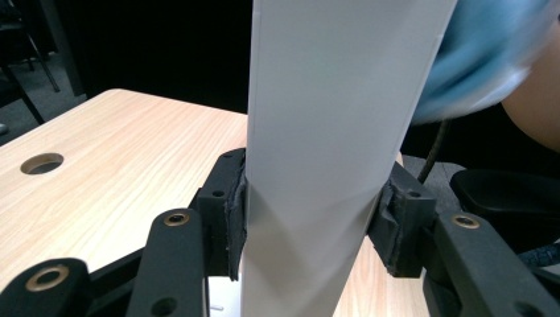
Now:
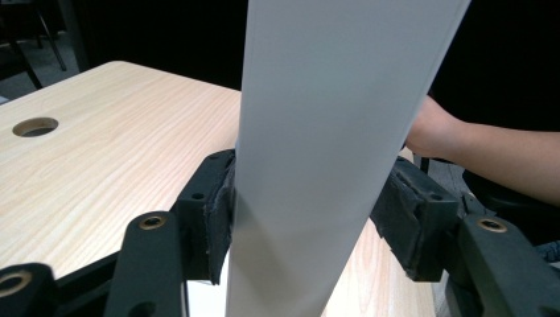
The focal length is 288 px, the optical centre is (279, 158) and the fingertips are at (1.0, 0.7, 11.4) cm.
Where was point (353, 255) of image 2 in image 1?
[353, 269]
